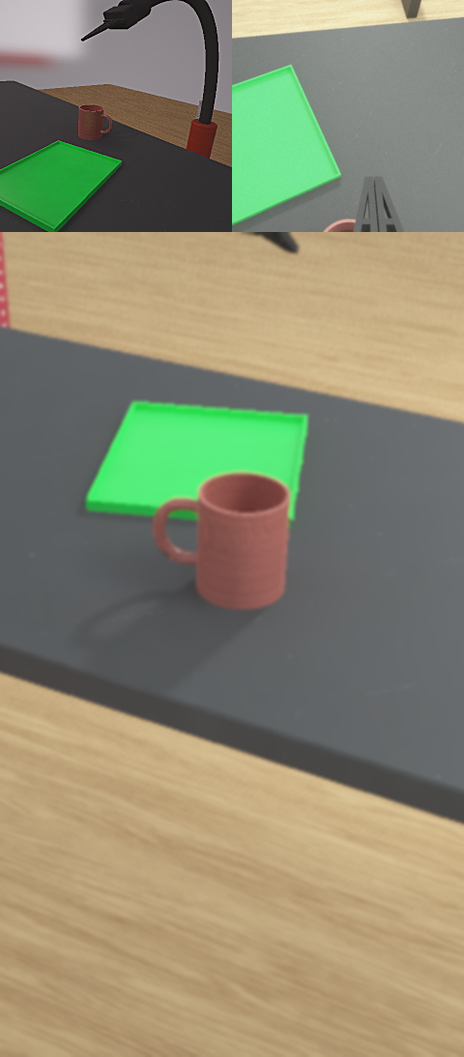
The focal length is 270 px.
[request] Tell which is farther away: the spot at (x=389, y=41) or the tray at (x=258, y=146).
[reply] Of the pair the spot at (x=389, y=41) and the tray at (x=258, y=146), the one farther out is the spot at (x=389, y=41).
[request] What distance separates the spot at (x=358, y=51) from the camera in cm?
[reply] By my estimate, the spot at (x=358, y=51) is 52.3 cm from the camera.
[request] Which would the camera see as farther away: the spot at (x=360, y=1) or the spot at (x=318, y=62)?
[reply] Measured from the camera, the farther of the spot at (x=360, y=1) and the spot at (x=318, y=62) is the spot at (x=360, y=1).
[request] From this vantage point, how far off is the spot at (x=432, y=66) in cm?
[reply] Along the camera's viewing axis, the spot at (x=432, y=66) is 50.4 cm out.
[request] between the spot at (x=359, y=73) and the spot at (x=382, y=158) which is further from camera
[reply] Comparing how far the spot at (x=359, y=73) and the spot at (x=382, y=158) are from the camera, the farther is the spot at (x=359, y=73).
